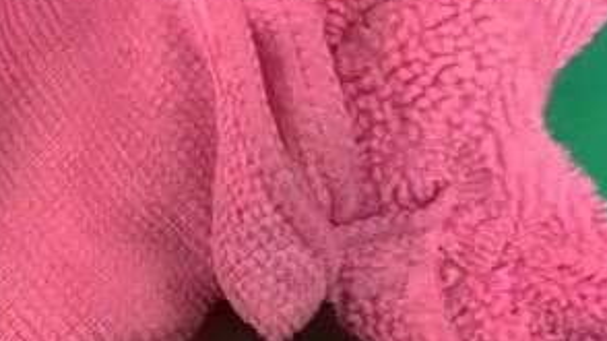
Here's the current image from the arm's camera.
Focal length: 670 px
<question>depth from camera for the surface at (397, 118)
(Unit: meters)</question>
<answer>0.107 m.</answer>
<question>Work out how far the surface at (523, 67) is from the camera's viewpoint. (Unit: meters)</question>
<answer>0.111 m.</answer>
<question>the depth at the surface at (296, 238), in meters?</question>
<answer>0.098 m.</answer>
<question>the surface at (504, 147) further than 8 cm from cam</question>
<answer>Yep.</answer>
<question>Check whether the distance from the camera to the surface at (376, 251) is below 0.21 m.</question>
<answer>Yep.</answer>
